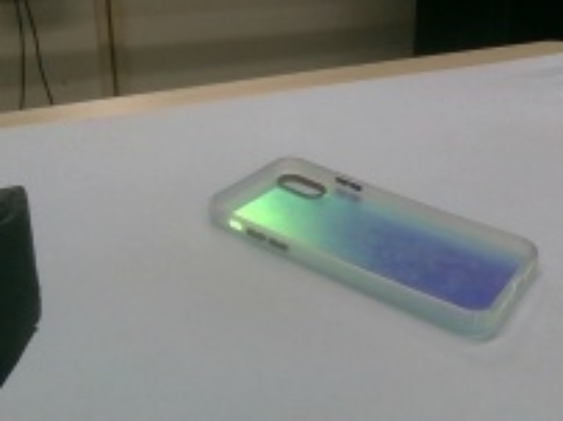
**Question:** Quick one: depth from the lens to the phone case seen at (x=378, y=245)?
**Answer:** Approx. 290 millimeters.

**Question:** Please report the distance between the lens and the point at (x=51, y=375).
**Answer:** Approx. 214 millimeters.

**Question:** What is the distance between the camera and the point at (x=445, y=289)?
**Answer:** Approx. 263 millimeters.

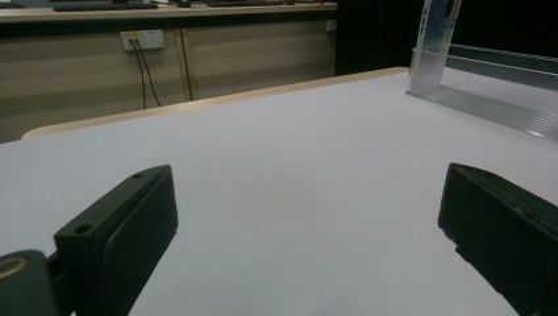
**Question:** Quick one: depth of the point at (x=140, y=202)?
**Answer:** Approx. 73 millimeters.

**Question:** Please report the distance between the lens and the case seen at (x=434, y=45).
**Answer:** Approx. 444 millimeters.

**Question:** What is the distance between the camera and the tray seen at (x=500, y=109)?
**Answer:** Approx. 375 millimeters.

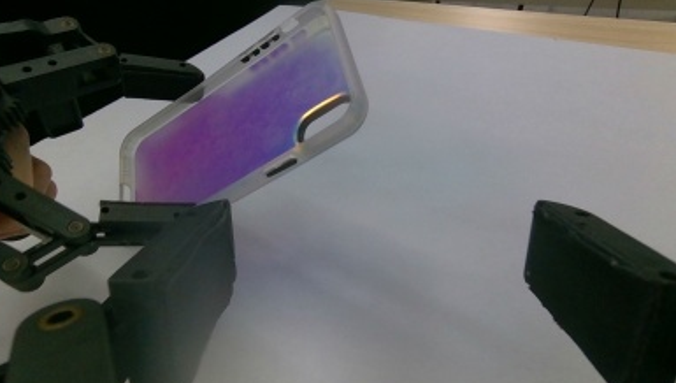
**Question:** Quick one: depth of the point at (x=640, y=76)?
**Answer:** Approx. 282 millimeters.

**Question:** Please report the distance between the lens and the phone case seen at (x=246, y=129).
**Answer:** Approx. 177 millimeters.

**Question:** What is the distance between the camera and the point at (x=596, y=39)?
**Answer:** Approx. 367 millimeters.

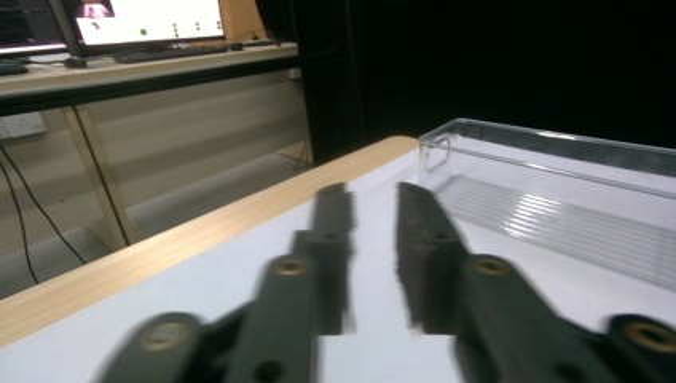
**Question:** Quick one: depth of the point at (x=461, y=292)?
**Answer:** Approx. 74 millimeters.

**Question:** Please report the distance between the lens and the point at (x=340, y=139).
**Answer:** Approx. 1491 millimeters.

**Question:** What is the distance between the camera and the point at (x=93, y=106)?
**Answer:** Approx. 1130 millimeters.

